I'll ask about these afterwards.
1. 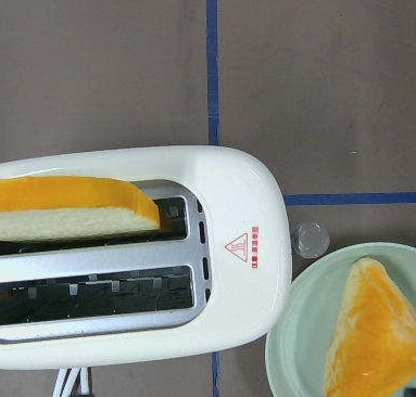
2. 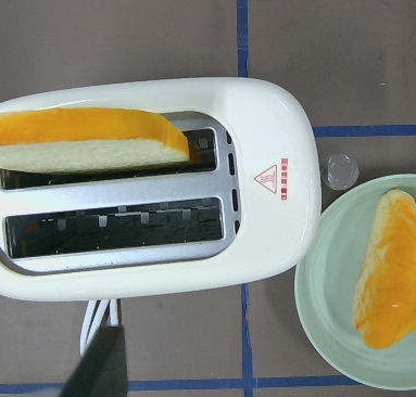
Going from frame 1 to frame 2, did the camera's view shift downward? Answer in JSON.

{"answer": "yes"}

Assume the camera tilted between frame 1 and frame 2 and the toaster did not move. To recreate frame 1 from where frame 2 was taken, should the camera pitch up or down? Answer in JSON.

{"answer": "up"}

